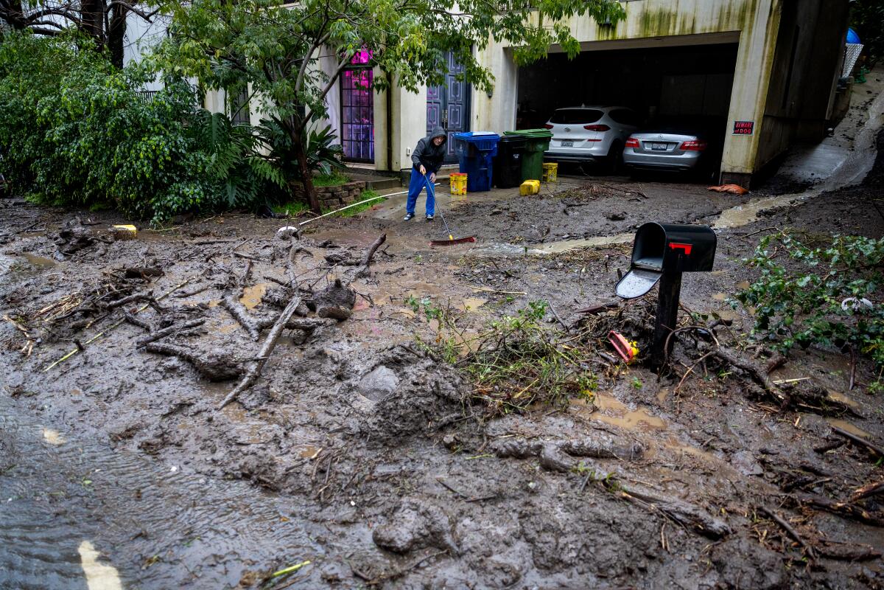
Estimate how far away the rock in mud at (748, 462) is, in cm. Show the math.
Opposite edges: (731, 464), (760, 464)
Physical size ≈ 17.1 cm
Apparent size = 760 - 731 = 29 px
Focal length ≈ 610 px
Distance from the camera = focal length * physical size / apparent size = 610 * 17.1 / 29 = 359.7 cm
